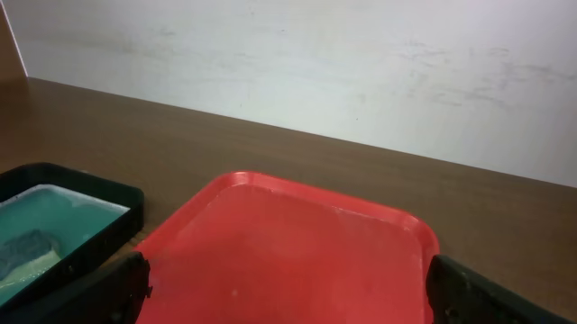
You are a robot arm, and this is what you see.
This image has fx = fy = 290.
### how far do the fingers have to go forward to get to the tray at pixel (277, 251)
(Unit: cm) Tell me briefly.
The tray at pixel (277, 251) is 18.8 centimetres ahead.

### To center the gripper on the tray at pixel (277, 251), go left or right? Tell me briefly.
It's left for the tray at pixel (277, 251).

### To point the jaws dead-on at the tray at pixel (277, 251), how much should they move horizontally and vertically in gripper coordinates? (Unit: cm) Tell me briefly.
You'd move 1.1 centimetres left and 16.0 centimetres down.

